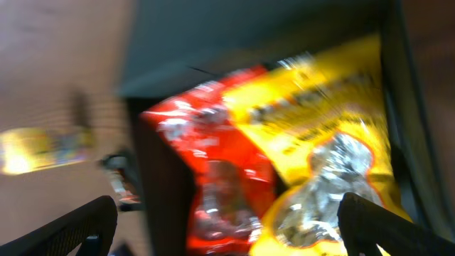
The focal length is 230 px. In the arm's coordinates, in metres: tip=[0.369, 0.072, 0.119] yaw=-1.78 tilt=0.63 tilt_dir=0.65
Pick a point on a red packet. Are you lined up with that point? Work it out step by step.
Red packet: pixel (229, 164)
Spot straight below the gripper: (283, 170)
Gap right in the picture ≈ -0.044 m
Gap up in the picture ≈ 0.001 m
Picture right, in the arm's axes = (cos(yaw), sin(yaw)) = (cos(-1.78), sin(-1.78)) = (-0.208, -0.978)
Picture up, in the arm's axes = (-sin(yaw), cos(yaw)) = (0.978, -0.208)
Move = gap right × picture right + gap up × picture up = -0.044 × (-0.208, -0.978) + 0.001 × (0.978, -0.208) = (0.010, 0.043) m
Target = tip + move = (0.369, 0.072) + (0.010, 0.043) = (0.379, 0.115) m
Length of the move = √(0.010² + 0.043²) = 0.044 m
Lined up (within 0.02 m)? 0.044 ≥ 0.02, so no
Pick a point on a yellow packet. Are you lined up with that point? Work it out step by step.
Yellow packet: pixel (308, 112)
Spot straight below the gripper: (283, 170)
Gap right in the picture ≈ 0.017 m
Gap up in the picture ≈ 0.044 m
Picture right, in the arm's axes = (cos(yaw), sin(yaw)) = (cos(-1.78), sin(-1.78)) = (-0.208, -0.978)
Picture up, in the arm's axes = (-sin(yaw), cos(yaw)) = (0.978, -0.208)
Move = gap right × picture right + gap up × picture up = 0.017 × (-0.208, -0.978) + 0.044 × (0.978, -0.208) = (0.039, -0.026) m
Target = tip + move = (0.369, 0.072) + (0.039, -0.026) = (0.408, 0.046) m
Length of the move = √(0.039² + (-0.026)²) = 0.047 m
Lined up (within 0.02 m)? 0.047 ≥ 0.02, so no
